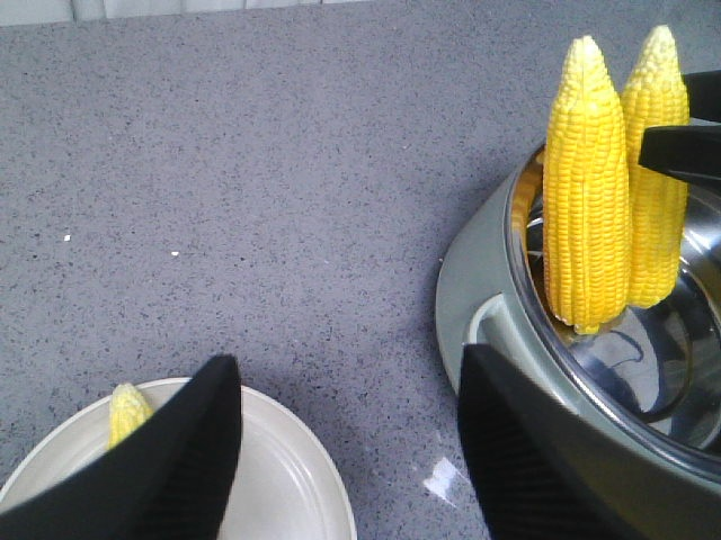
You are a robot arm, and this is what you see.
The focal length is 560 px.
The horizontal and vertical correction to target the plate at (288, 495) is 3.4 cm left and 19.2 cm down.
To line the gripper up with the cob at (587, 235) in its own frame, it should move 14.4 cm right and 4.6 cm down.
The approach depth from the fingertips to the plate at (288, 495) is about 15.6 cm.
